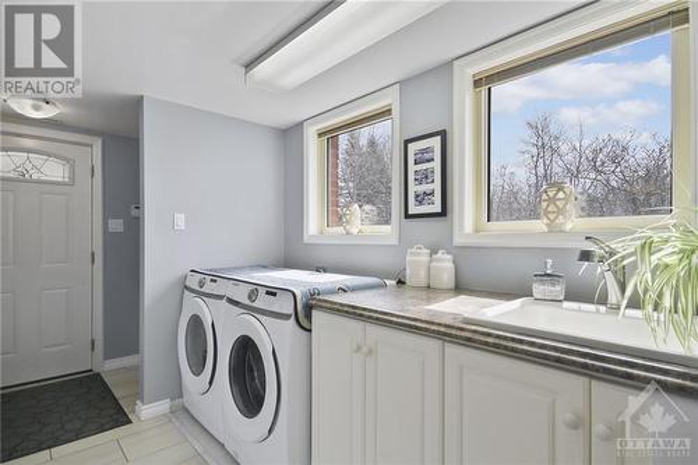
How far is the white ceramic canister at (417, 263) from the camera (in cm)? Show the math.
Opposite edges: (418, 244), (416, 287)
Physical span ≈ 24.0 cm
Apparent span = √((418 - 416)² + (287 - 244)²) = 43 px
Focal length ≈ 340 px
Distance from the camera = focal length · physical span / apparent span = 340 · 24.0 / 43 = 189.8 cm
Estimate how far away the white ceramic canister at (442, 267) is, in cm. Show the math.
Opposite edges: (442, 249), (442, 290)
Physical span ≈ 21.6 cm
Apparent span = 290 - 249 = 41 px
Distance from the camera = focal length · physical span / apparent span = 340 · 21.6 / 41 = 179.1 cm
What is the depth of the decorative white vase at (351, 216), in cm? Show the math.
Opposite edges: (351, 202), (351, 234)
Physical span ≈ 24.3 cm
Apparent span = 234 - 202 = 32 px
Distance from the camera = focal length · physical span / apparent span = 340 · 24.3 / 32 = 258.2 cm
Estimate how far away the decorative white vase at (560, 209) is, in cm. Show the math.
Opposite edges: (558, 181), (558, 232)
Physical span ≈ 22.5 cm
Apparent span = 232 - 181 = 51 px
Distance from the camera = focal length · physical span / apparent span = 340 · 22.5 / 51 = 150.0 cm
